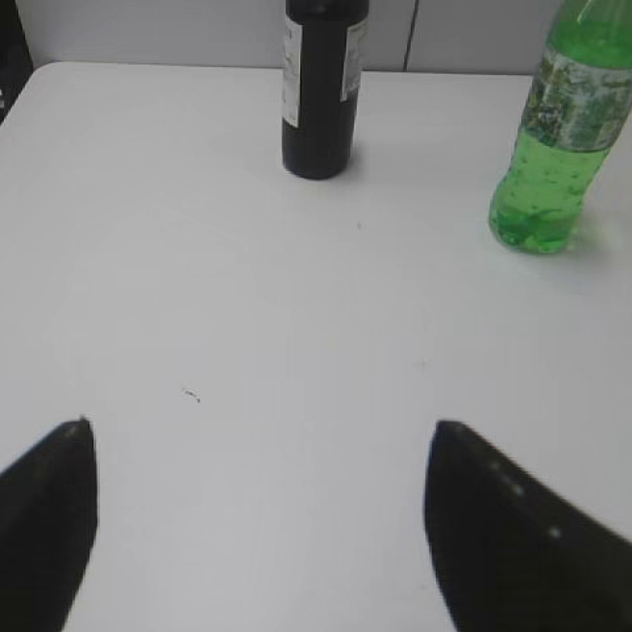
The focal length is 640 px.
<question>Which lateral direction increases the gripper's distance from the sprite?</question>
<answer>Left.</answer>
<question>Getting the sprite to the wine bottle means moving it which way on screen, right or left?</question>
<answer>Left.</answer>
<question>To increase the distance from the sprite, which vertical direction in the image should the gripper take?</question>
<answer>Down.</answer>
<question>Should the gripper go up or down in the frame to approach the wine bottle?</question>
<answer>Up.</answer>
